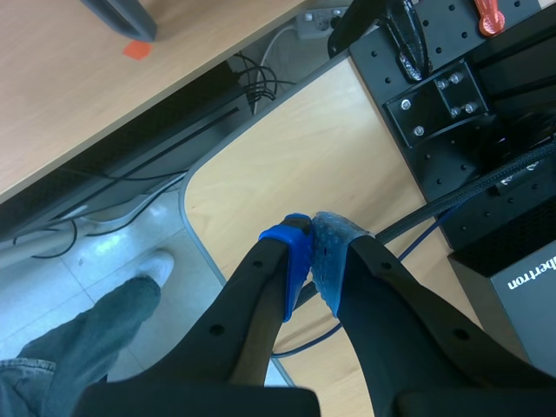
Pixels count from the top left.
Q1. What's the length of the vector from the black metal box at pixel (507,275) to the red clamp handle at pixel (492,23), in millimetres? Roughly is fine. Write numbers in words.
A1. Two hundred forty-nine millimetres

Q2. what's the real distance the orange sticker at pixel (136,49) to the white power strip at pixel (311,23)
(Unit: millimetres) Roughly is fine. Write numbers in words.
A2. Eight hundred fifty-seven millimetres

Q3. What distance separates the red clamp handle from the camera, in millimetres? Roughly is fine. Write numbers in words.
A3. Three hundred thirty-seven millimetres

